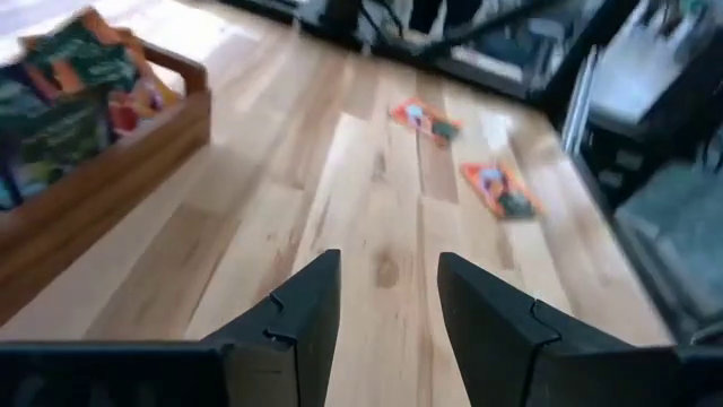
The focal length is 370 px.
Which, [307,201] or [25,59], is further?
[307,201]

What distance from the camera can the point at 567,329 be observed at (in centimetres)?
6.3

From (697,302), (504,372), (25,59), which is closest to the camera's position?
(504,372)

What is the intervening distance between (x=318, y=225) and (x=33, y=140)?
167 millimetres

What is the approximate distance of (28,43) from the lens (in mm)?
209

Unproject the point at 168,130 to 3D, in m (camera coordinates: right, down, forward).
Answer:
(-0.133, -0.052, 0.248)

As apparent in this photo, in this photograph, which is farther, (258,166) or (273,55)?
(273,55)

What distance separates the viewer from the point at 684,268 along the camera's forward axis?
205.8cm

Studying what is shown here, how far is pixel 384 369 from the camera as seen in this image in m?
0.213

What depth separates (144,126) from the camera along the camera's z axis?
0.230m

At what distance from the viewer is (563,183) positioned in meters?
0.444

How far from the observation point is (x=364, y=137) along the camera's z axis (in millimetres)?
386

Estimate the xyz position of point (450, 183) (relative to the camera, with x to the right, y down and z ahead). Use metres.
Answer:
(0.087, -0.023, 0.371)

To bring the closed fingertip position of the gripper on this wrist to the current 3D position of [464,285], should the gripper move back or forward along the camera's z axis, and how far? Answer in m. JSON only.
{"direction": "back", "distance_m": 0.024}

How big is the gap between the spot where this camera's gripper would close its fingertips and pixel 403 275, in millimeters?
162

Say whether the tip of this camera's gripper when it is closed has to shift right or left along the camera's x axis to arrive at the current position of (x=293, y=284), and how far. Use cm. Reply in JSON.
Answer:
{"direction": "left", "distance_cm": 2.5}

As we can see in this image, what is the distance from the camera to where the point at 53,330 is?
6.96 inches

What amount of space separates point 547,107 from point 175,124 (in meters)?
0.553

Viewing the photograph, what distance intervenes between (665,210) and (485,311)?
2823 millimetres

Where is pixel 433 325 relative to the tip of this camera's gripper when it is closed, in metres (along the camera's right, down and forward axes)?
(0.036, 0.060, 0.134)

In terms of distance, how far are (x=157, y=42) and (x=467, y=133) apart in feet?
1.237

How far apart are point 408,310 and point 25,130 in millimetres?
225

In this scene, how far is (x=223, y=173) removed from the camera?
0.288 metres

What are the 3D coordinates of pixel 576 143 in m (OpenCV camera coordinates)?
(0.306, -0.092, 0.523)

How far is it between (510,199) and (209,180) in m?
0.290

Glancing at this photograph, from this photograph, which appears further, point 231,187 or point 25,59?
point 231,187

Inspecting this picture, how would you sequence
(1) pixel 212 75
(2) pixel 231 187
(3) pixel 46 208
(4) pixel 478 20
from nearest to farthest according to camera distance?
(3) pixel 46 208, (2) pixel 231 187, (1) pixel 212 75, (4) pixel 478 20
